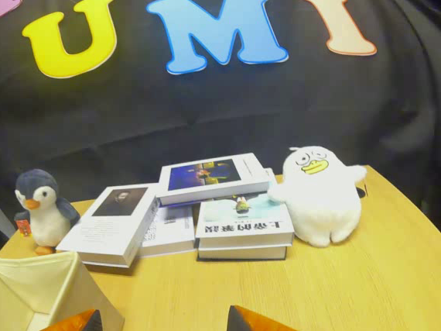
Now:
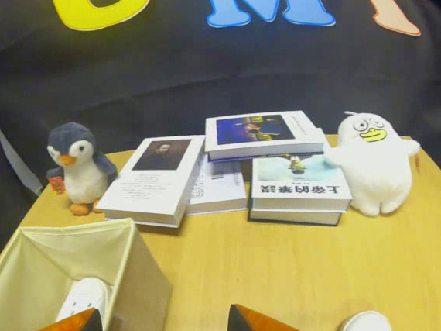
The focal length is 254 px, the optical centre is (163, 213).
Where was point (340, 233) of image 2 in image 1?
[288, 266]
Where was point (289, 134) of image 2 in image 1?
[236, 176]
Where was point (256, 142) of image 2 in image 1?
[204, 186]
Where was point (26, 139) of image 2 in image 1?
[1, 183]
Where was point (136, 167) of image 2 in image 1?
[96, 213]
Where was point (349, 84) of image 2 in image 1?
[301, 120]
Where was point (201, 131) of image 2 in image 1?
[157, 179]
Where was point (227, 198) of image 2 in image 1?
[177, 240]
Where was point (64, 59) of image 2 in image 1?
[38, 106]
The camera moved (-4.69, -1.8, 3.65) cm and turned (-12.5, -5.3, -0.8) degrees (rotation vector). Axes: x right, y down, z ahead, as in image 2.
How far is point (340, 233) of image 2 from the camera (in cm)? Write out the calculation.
In image 1: (288, 266)
Lens distortion: too large to triangulate
Depth by eye ~ 36.2 cm
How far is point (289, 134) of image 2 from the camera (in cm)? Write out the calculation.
In image 1: (236, 176)
Lens distortion: too large to triangulate
Depth by eye ~ 45.2 cm
